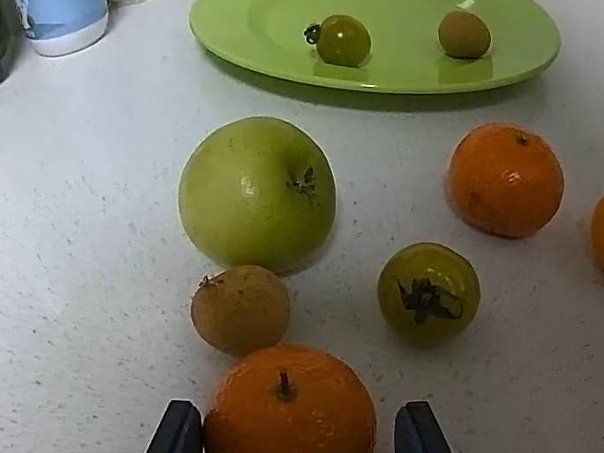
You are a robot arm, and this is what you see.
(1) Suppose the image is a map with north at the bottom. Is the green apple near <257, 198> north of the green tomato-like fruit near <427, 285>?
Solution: no
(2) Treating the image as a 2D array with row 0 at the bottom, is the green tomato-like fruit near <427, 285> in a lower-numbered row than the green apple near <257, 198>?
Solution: yes
